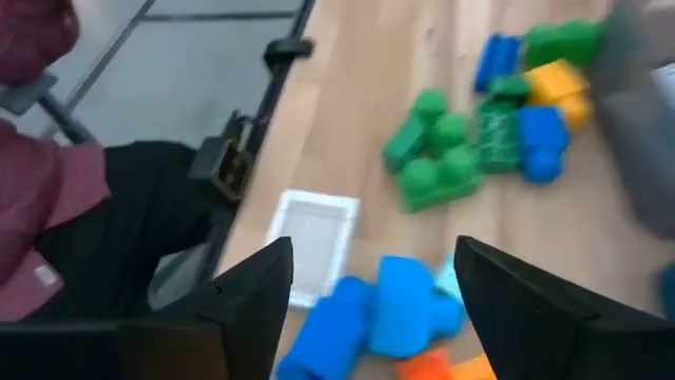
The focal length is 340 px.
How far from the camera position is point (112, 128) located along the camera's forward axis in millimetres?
1608

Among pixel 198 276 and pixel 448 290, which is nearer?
pixel 448 290

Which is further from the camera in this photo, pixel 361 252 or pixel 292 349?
pixel 361 252

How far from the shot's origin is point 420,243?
27.1 centimetres

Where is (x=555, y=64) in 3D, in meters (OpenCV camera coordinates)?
(0.189, -0.110, 0.295)

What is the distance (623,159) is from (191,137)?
152.6 cm

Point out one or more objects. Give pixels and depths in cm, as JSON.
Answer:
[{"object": "blue bricks", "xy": [365, 318], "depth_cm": 20.1}]

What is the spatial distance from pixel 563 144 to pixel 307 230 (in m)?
0.21

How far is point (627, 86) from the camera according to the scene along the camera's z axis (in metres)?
0.27

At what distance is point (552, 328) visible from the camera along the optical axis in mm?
62

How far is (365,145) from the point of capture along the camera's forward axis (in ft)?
1.07

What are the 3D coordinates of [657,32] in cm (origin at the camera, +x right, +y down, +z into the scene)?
(27.4, -13.7, 29.1)

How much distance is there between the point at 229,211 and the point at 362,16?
29.1 cm

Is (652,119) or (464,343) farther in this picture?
(652,119)

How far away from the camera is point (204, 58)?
1.75m

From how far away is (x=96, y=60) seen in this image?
190.5 centimetres

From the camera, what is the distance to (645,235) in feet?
0.81

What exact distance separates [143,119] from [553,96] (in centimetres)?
174.1
